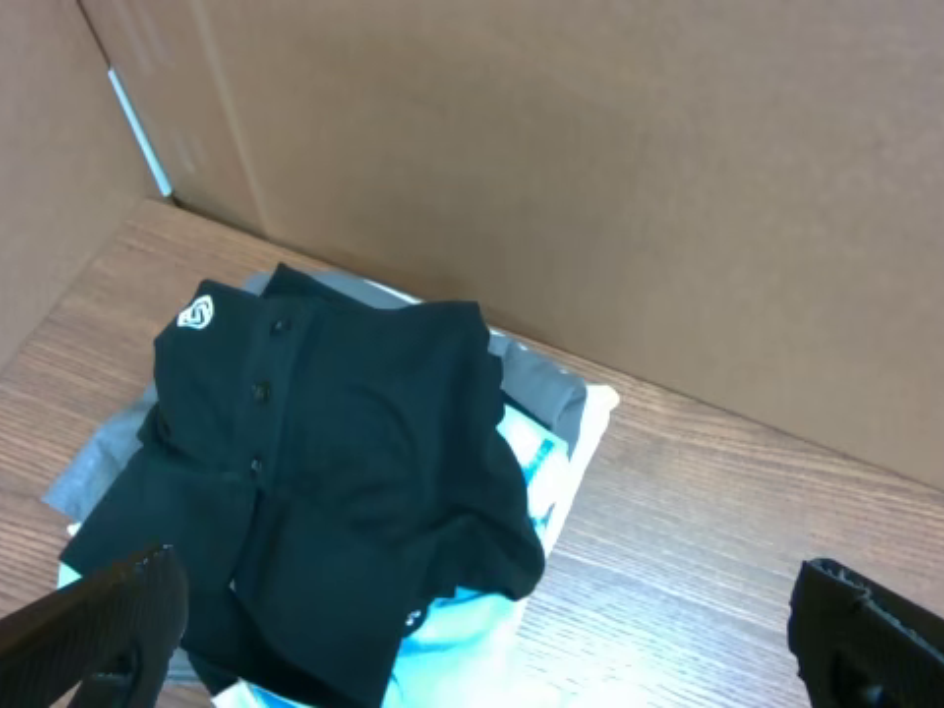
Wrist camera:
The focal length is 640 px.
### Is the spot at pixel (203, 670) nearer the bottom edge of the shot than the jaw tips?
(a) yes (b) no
a

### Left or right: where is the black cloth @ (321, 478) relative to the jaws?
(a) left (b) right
a

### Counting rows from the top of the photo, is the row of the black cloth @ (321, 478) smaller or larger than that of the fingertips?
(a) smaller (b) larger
a

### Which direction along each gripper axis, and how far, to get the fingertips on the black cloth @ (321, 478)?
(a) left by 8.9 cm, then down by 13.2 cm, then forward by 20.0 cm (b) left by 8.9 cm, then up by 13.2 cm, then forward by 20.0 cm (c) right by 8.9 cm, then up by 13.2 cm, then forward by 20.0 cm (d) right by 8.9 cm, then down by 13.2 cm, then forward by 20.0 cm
a

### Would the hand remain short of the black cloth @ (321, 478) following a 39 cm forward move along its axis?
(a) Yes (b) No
b

